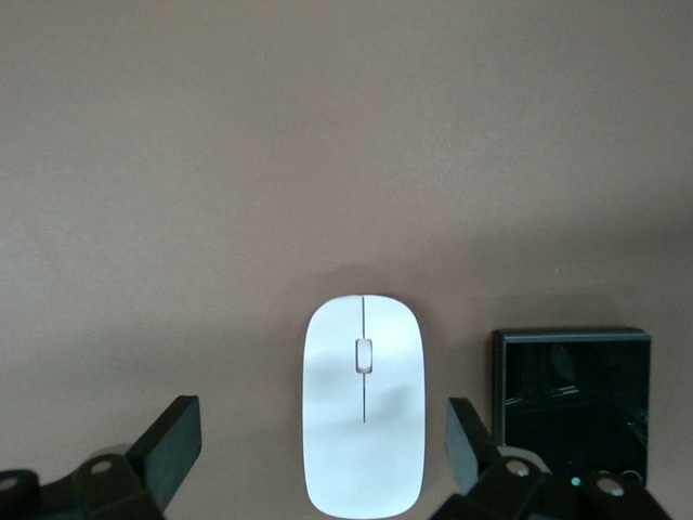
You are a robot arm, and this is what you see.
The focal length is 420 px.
If I crop a thin strip at a time from the left side, which of the phone at (572, 399) or the mouse at (362, 403) stays in the picture longer?

the phone

Slicing the image top to bottom at a point between the mouse at (362, 403) and the phone at (572, 399), would the mouse at (362, 403) be in the left or right half?

left

